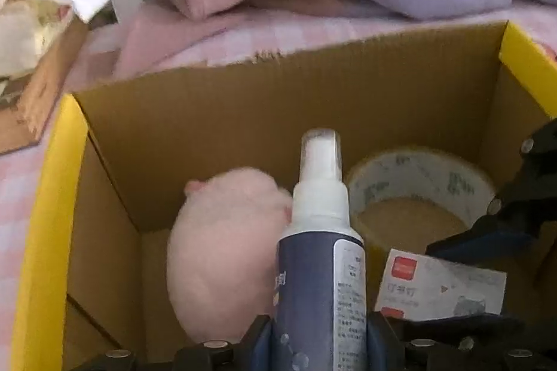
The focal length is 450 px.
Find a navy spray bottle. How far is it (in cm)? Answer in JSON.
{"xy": [319, 318], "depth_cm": 13.0}
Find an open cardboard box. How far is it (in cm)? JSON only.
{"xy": [298, 115], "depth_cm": 22.7}
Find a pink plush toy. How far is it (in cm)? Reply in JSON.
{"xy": [226, 258], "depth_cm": 17.4}
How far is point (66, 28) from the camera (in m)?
0.385
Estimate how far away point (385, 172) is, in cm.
25.7
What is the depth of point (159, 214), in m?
0.258
